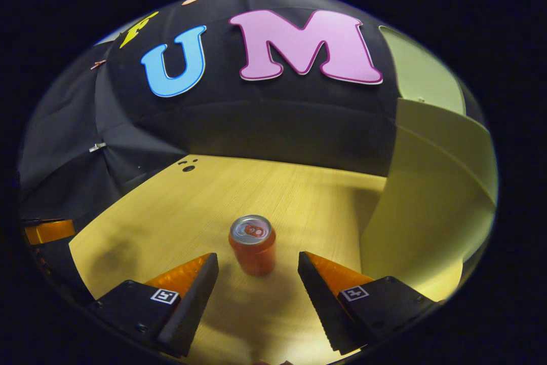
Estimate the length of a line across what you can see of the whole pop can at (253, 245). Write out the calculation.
True size ~ 5.2 cm
Opposite edges: (230, 245), (274, 245)
Size in pixels = 274 - 230 = 44 px
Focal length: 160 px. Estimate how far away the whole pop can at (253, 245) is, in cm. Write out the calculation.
Distance = focal length * true size / size in pixels = 160 * 5.2 / 44 = 18.9 cm
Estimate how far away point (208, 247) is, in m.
0.30
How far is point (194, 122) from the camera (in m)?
0.54
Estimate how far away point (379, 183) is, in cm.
41.6
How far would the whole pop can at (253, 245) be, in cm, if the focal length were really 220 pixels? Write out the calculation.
Distance = focal length * true size / size in pixels = 220 * 5.2 / 44 = 26.0 cm
